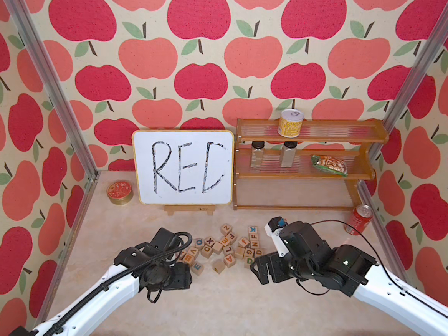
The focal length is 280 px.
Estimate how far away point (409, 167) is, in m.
0.966
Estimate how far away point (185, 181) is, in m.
1.016
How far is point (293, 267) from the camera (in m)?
0.616
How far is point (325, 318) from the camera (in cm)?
84.3
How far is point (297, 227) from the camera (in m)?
0.575
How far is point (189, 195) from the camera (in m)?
1.036
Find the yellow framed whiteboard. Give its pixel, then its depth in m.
(175, 167), 0.993 m
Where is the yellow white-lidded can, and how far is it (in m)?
(288, 128), 0.903 m
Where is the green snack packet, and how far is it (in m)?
(337, 166), 0.962 m
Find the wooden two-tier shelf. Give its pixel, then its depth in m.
(326, 167), 0.972 m
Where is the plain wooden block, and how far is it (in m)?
(220, 265), 0.941 m
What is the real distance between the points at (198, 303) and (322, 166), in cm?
61.8
